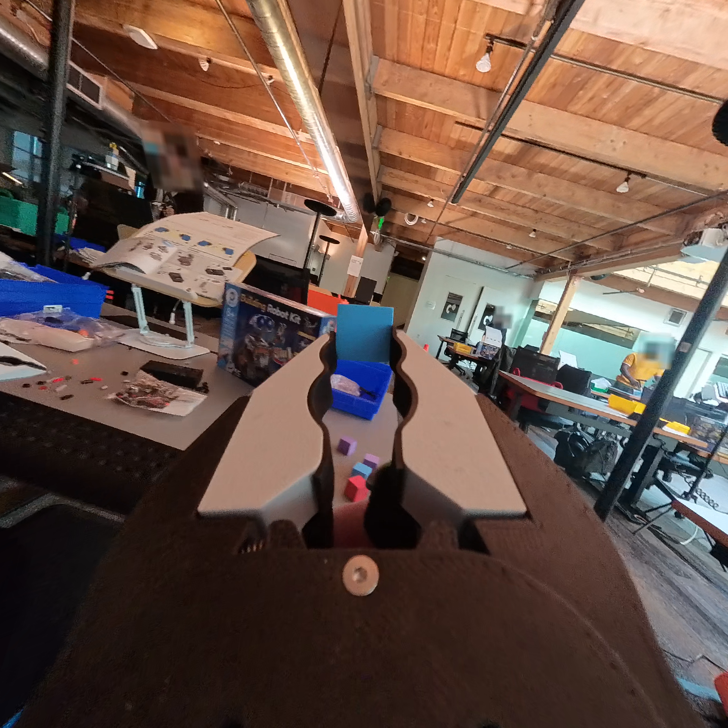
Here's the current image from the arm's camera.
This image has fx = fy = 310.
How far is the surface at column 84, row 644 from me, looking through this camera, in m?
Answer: 0.05 m
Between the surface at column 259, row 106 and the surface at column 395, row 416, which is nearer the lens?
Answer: The surface at column 395, row 416
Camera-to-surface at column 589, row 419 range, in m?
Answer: 2.17 m
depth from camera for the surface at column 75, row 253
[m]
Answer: 2.29 m
